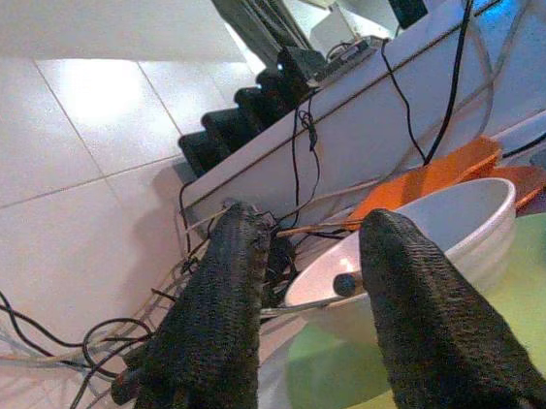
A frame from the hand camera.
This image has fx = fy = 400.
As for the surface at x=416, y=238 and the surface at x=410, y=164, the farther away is the surface at x=410, y=164.
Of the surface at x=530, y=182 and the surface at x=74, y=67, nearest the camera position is the surface at x=530, y=182.
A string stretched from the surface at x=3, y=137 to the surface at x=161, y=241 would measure 31.5 cm.
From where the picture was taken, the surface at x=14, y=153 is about 63.5 cm away.
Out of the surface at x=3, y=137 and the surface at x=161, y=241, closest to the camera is the surface at x=3, y=137.
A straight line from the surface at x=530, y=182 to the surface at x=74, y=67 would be 82.1 cm long.
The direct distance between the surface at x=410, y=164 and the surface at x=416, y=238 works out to 53.2 cm.
